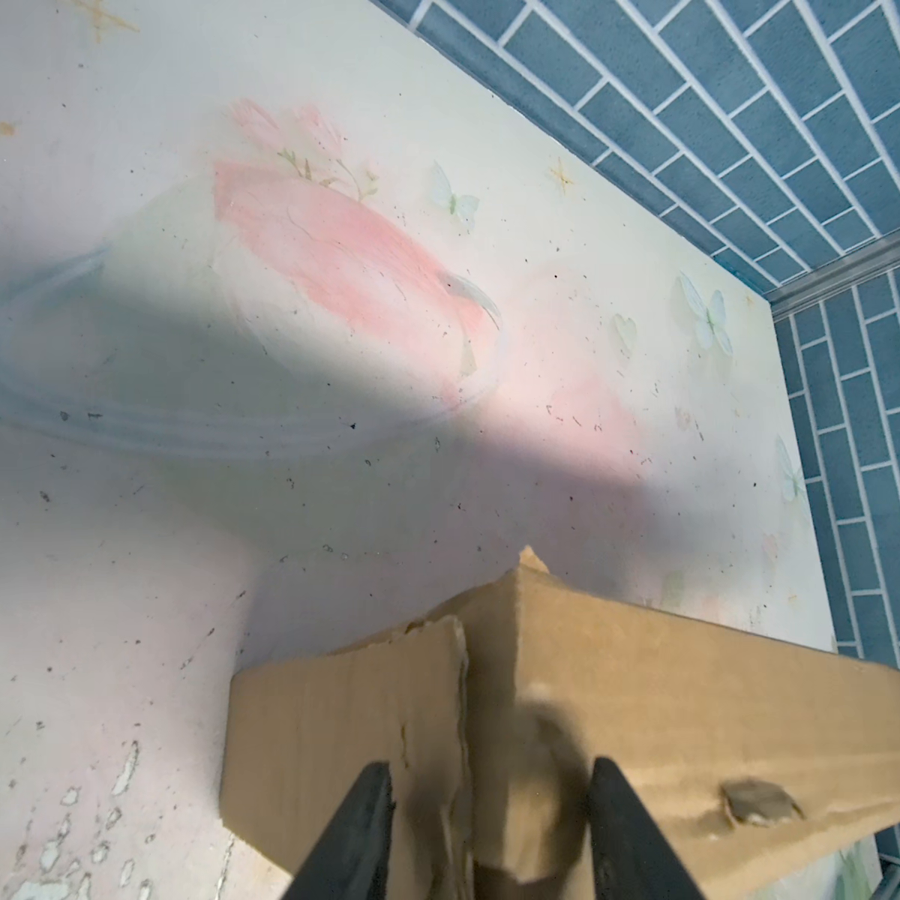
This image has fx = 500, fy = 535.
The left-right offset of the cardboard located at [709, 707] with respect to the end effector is 61 mm right.
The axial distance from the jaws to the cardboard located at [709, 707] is 33 mm.
